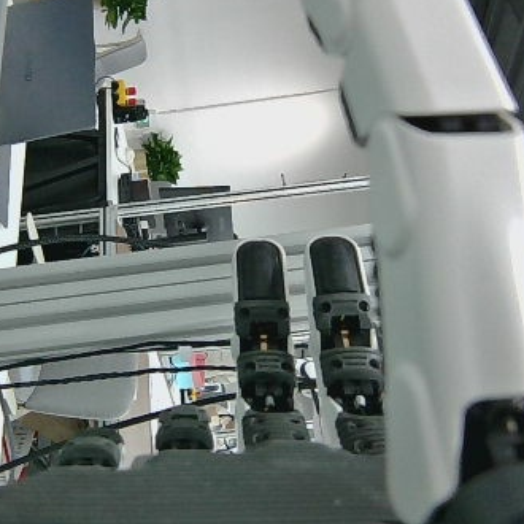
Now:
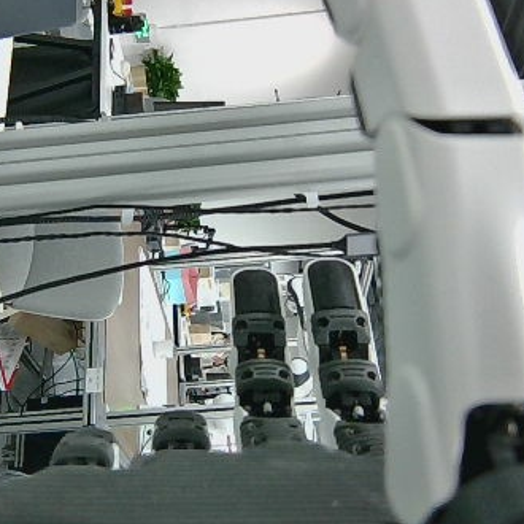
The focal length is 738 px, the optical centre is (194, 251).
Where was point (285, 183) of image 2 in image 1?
hidden
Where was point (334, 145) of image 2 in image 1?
hidden
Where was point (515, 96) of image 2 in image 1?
moved
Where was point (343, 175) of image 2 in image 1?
hidden
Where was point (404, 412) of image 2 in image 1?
on the gripper
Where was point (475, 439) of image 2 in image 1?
on the gripper
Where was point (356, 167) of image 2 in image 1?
hidden
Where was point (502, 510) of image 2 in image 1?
on the gripper
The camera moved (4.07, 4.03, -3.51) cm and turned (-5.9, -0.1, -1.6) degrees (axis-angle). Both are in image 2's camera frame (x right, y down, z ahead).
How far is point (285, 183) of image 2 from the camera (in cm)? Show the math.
In image 1: hidden, so can't triangulate
Estimated depth ~ 50.3 cm
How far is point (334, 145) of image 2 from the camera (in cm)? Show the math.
In image 1: hidden, so can't triangulate
Estimated depth ~ 49.8 cm
